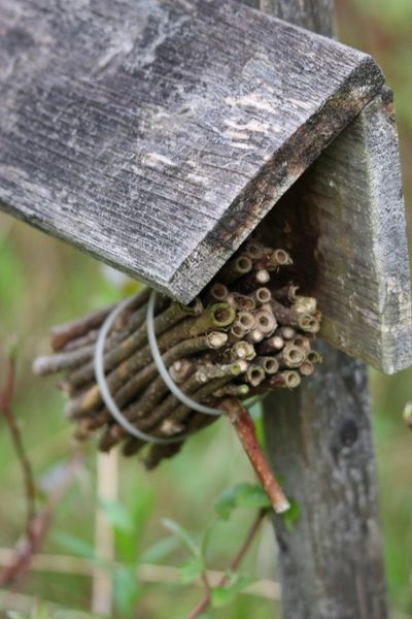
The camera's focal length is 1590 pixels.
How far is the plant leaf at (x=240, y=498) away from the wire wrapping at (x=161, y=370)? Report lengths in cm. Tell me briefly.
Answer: That's roughly 11.5 cm.
